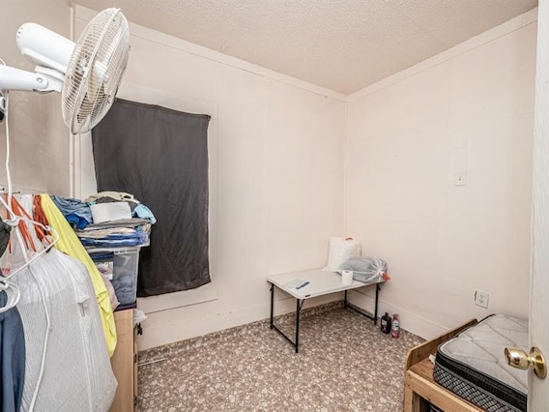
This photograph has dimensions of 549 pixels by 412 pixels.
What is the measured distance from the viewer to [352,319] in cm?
261

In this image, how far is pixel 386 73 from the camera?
247cm

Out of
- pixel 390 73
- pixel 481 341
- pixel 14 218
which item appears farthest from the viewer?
pixel 390 73

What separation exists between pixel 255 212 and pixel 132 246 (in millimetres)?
1242

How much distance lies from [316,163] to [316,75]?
34.0 inches

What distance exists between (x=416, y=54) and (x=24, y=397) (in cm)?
295

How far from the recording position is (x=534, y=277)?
0.68 m

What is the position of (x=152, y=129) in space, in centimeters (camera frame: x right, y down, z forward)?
(-89, -56, 183)

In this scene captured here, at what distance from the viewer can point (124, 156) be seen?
173cm

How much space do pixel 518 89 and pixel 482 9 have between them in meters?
0.58

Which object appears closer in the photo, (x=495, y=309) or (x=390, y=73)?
(x=495, y=309)

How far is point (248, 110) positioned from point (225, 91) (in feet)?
0.85

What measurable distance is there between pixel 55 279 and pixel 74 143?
53.7 inches

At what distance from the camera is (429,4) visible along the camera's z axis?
5.35 ft

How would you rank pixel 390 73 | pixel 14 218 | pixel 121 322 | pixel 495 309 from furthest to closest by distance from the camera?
pixel 390 73
pixel 495 309
pixel 121 322
pixel 14 218

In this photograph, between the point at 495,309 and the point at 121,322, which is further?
the point at 495,309

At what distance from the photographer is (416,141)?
2321 millimetres

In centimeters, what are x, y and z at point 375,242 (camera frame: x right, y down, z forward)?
(104, 38, 266)

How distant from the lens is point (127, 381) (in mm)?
1194

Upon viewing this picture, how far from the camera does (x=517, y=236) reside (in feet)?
5.76

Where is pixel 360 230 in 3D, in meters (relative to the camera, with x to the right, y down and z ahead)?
(0.94, 0.27, 2.82)

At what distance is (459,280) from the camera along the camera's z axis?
6.66 feet

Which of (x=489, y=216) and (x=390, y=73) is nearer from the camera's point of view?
(x=489, y=216)
